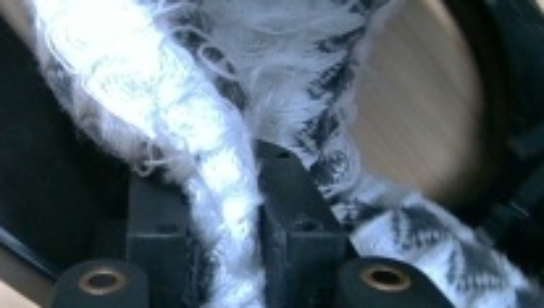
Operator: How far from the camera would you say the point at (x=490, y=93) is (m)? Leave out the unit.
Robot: 0.229
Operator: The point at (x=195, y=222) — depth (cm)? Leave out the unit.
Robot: 8.3
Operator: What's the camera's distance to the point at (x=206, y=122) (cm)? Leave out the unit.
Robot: 8.4
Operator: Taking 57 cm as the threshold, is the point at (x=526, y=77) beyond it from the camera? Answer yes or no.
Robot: No.
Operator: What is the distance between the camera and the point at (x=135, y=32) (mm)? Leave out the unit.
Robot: 89
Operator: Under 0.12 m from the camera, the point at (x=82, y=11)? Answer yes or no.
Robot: Yes.
